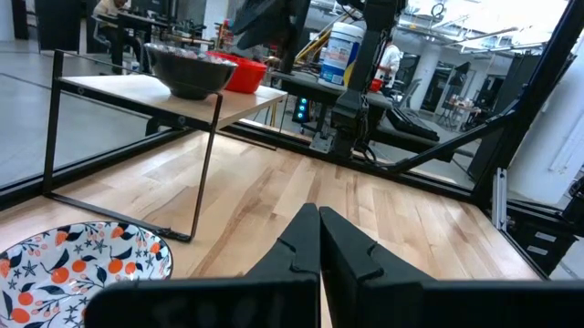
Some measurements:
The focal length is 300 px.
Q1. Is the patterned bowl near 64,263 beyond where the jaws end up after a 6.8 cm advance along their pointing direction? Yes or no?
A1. yes

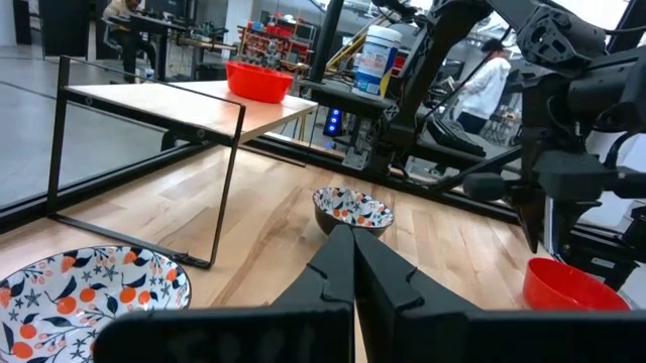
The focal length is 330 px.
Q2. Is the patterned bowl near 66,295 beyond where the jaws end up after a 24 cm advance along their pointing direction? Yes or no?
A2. no

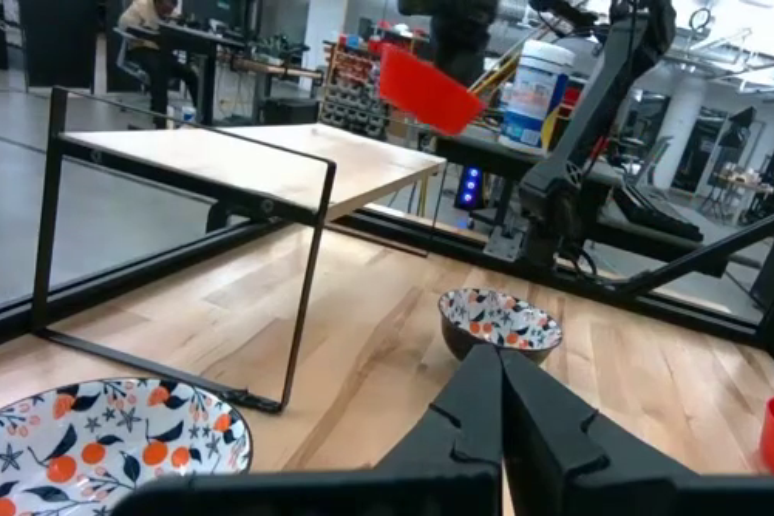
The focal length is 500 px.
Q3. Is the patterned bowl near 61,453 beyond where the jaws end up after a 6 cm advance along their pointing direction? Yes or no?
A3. yes

